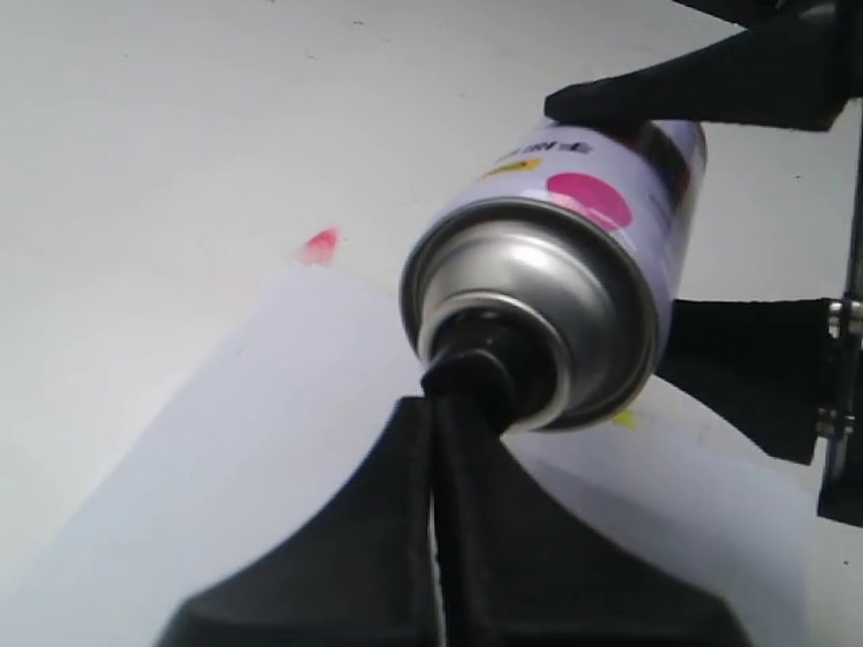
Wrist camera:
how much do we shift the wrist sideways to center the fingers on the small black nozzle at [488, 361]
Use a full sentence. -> Compared with the fingertips, the small black nozzle at [488, 361] sits off to the side by 0.9 cm to the right.
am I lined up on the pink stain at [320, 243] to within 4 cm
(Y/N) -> N
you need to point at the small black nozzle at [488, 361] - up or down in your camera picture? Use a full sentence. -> Judging by the wrist camera, the tool tip reaches alignment with the small black nozzle at [488, 361] by moving up.
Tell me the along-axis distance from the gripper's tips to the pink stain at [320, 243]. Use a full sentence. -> Counting only the direction the gripper points, the pink stain at [320, 243] is ahead of the jaw tips by 19.2 cm.
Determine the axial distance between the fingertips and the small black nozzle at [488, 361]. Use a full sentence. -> In the gripper's forward direction, the gap from the tips to the small black nozzle at [488, 361] measures 0.5 cm.
